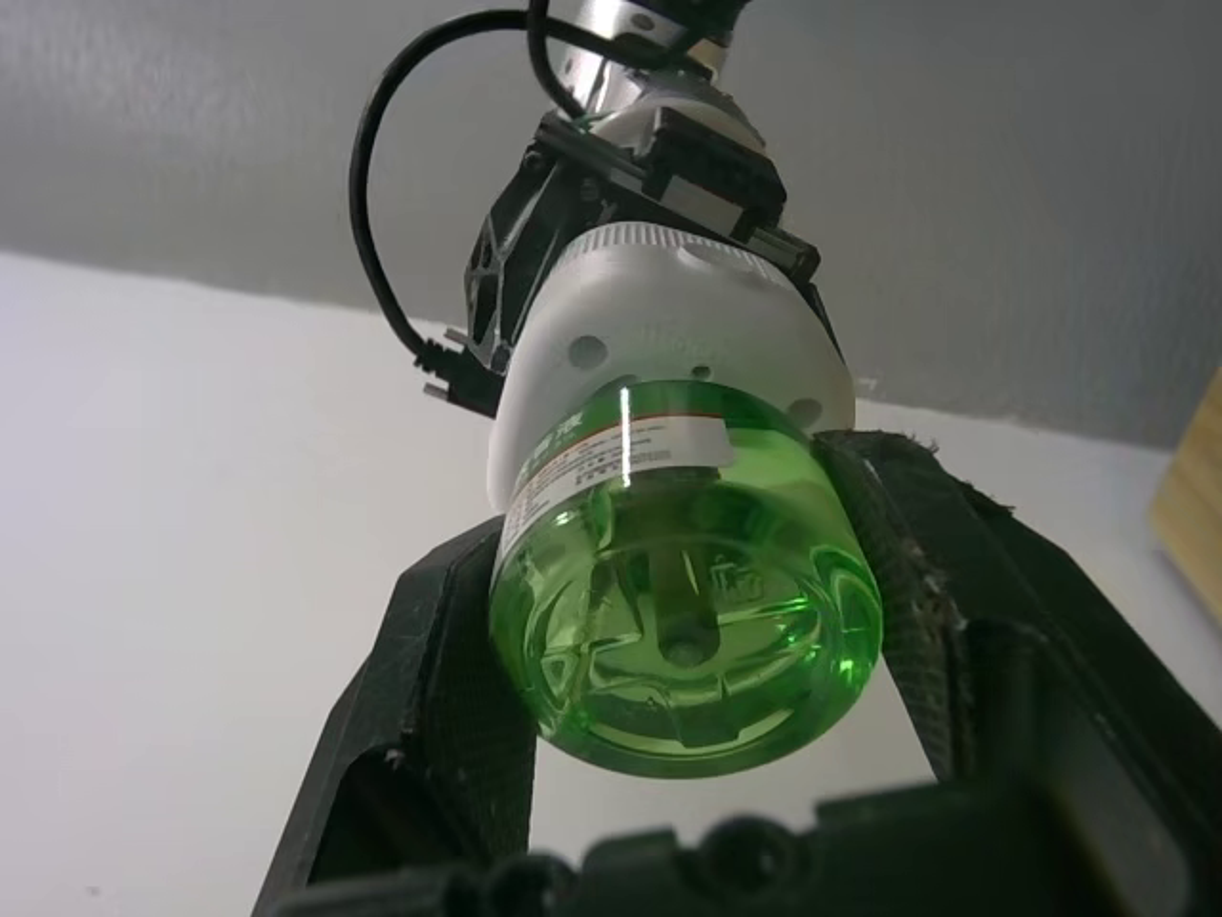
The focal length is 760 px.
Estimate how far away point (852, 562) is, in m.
0.078
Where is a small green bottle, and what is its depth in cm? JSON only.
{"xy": [684, 616], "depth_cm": 8.1}
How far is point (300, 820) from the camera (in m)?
0.061
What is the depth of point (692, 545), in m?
0.077
